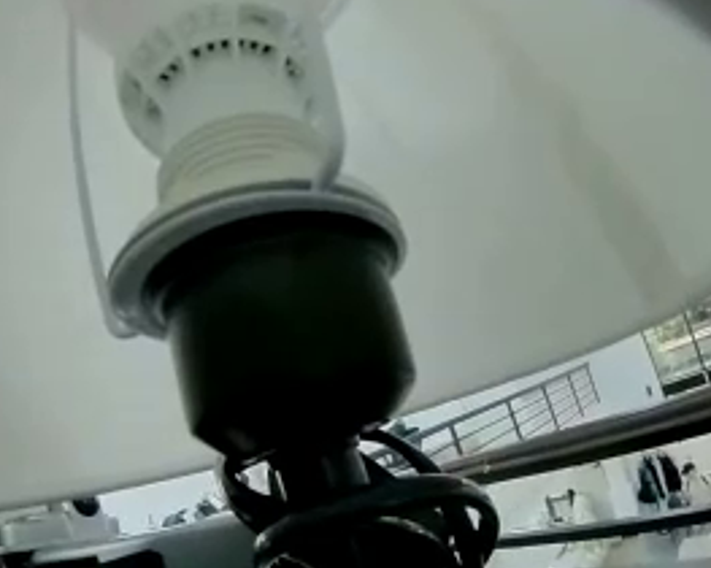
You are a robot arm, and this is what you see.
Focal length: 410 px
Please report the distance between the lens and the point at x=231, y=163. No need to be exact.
0.10 meters
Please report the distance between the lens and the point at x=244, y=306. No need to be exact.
0.09 meters
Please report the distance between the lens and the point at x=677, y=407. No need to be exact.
0.59 meters
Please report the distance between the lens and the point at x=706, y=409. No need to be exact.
0.54 meters
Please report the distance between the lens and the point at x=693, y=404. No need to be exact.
0.57 meters
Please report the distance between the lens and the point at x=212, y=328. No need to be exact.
0.09 meters
